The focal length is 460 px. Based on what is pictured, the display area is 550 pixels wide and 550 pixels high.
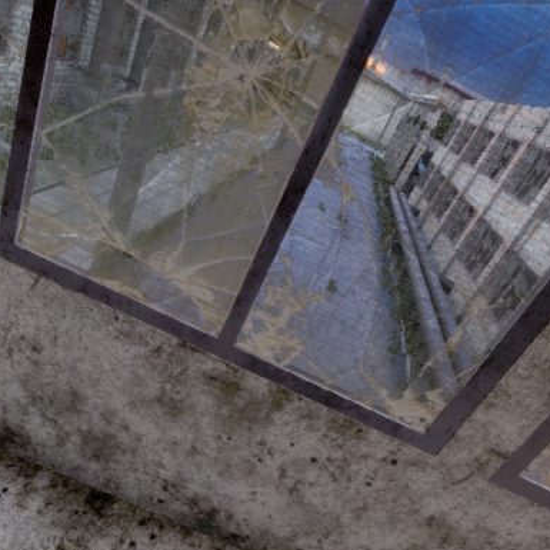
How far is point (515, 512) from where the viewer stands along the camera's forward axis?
1471 mm

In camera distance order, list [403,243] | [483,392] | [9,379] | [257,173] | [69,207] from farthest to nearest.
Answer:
[257,173], [403,243], [69,207], [9,379], [483,392]

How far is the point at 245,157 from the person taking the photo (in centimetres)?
2826

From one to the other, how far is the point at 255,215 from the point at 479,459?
18.9 metres

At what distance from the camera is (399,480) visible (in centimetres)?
150

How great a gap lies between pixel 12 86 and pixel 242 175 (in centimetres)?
1009

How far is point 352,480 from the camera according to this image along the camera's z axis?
154 cm

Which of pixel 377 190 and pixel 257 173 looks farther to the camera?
pixel 377 190

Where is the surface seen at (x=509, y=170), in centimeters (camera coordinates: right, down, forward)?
(1010, -443, 1934)

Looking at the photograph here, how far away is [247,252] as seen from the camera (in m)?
16.4

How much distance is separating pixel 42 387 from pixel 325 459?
101cm

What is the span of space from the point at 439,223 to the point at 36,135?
86.2 feet

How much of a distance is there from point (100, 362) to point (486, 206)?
69.5ft

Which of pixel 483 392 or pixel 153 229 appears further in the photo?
pixel 153 229

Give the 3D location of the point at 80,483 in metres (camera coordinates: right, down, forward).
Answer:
(-0.74, 0.81, 1.76)

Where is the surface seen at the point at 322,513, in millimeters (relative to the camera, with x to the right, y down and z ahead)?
(177, 885, 1621)

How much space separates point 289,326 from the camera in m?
13.1

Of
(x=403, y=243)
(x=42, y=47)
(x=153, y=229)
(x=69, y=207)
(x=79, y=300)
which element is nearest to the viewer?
(x=42, y=47)

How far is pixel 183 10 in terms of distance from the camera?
7909mm

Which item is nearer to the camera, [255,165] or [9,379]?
[9,379]

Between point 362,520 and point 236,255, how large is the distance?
14399 millimetres

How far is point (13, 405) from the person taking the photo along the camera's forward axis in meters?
1.67

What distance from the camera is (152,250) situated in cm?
1365
